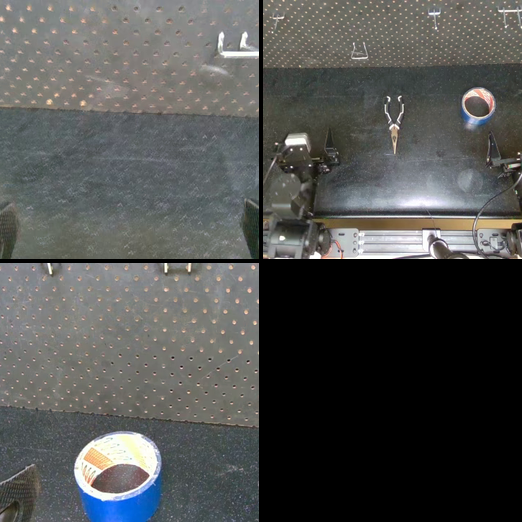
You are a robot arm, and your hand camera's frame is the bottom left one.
Question: How far off is the tape at [119, 478] from whoever took this picture?
1) 0.196 m
2) 0.286 m
Answer: 2)

Question: checking depth order, the spot at pixel [111, 431] or the spot at pixel [192, 289] nearer the camera?
1) the spot at pixel [192, 289]
2) the spot at pixel [111, 431]
Answer: 1)

Question: How far does the spot at pixel [140, 318] lie from the point of view of this shot?
1) 0.173 m
2) 0.318 m
Answer: 2)

Question: Is the camera closer to the spot at pixel [227, 292] than to the spot at pixel [49, 295]?
1) Yes
2) No
Answer: 1)

Question: please estimate depth for the spot at pixel [186, 461]
1) 1.076 m
2) 2.040 m
3) 0.299 m
4) 0.567 m
Answer: 3)

Question: What is the depth value of the spot at pixel [178, 450]?
1) 0.317 m
2) 0.189 m
Answer: 1)

Question: How far does the spot at pixel [192, 289] sit from the spot at pixel [49, 295]?
1) 0.374 m
2) 0.101 m
3) 0.195 m
4) 0.053 m
Answer: 3)

